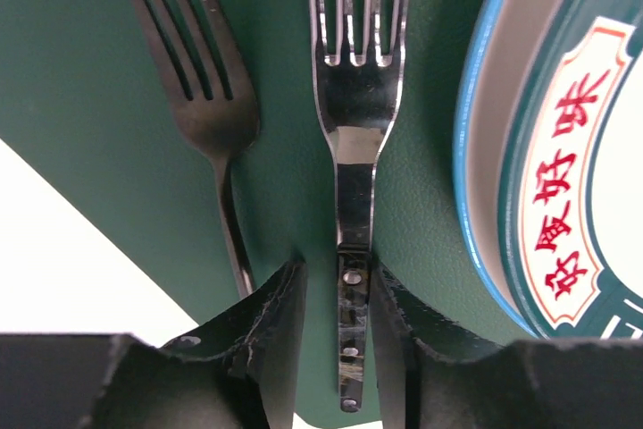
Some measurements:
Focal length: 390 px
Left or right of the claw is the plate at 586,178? right
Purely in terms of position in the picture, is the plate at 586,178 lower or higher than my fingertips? higher
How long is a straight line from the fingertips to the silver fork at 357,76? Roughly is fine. 7 cm
